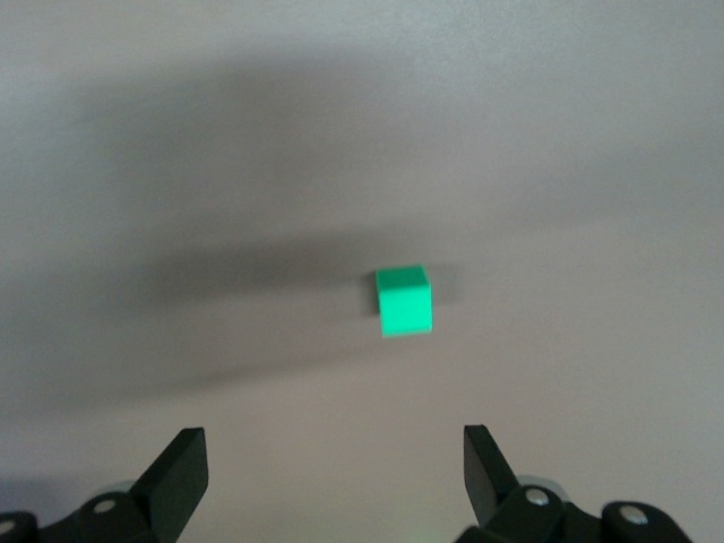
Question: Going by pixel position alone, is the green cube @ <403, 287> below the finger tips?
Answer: No.

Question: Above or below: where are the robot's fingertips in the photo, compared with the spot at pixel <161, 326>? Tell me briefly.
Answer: In the photo, the robot's fingertips are below the spot at pixel <161, 326>.

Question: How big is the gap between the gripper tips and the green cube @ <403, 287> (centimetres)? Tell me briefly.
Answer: Distance is 15.3 cm.

